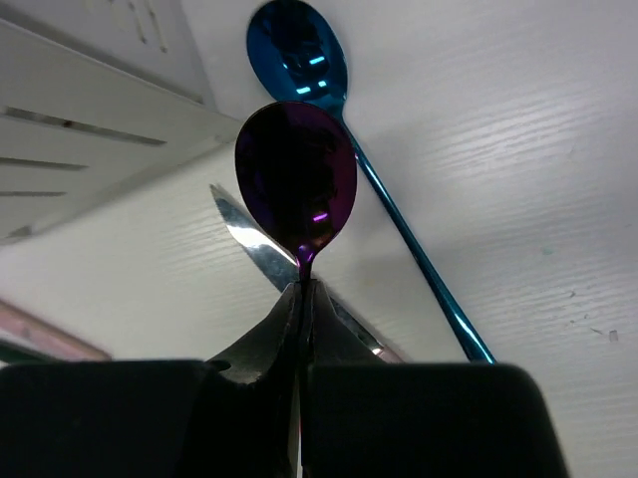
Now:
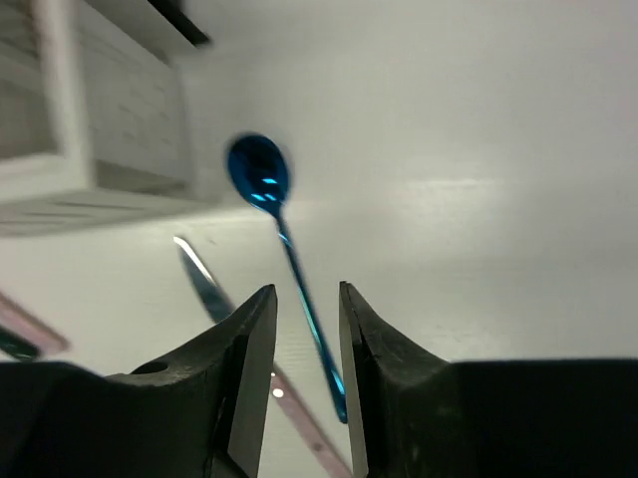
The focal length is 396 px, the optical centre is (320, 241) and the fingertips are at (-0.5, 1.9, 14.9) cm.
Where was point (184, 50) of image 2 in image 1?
out of view
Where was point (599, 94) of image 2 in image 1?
out of view
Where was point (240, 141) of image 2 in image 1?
[262, 8]
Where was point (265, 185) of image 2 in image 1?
[311, 68]
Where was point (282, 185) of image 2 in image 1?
[334, 62]
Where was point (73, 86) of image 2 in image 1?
out of view
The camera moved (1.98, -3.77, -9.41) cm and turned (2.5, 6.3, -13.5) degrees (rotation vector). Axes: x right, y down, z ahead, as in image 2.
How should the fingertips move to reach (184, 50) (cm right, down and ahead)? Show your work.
Same point in image 1: out of view, so can't triangulate
Depth ≈ 28.7 cm
Right of the camera ≈ -10.0 cm
Down from the camera ≈ -14.1 cm
Offset = (right, down, depth) − fingertips = (-10.0, -14.1, 28.7) − (-0.5, 1.9, 14.9) = (-9.5, -16.0, 13.8) cm
Between the fingers? no
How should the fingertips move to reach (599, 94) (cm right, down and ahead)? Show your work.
Same point in image 1: out of view, so can't triangulate
Depth ≈ 25.5 cm
Right of the camera ≈ 18.3 cm
Down from the camera ≈ -9.7 cm
Offset = (right, down, depth) − fingertips = (18.3, -9.7, 25.5) − (-0.5, 1.9, 14.9) = (18.8, -11.6, 10.6) cm
Between the fingers? no
